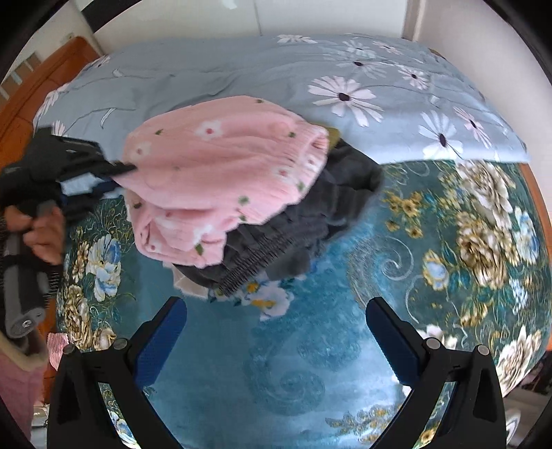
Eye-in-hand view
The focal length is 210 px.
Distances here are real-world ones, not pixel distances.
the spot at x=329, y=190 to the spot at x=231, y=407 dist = 0.458 m.
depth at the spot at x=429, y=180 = 0.415 m.
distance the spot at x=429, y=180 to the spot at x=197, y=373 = 0.697 m.
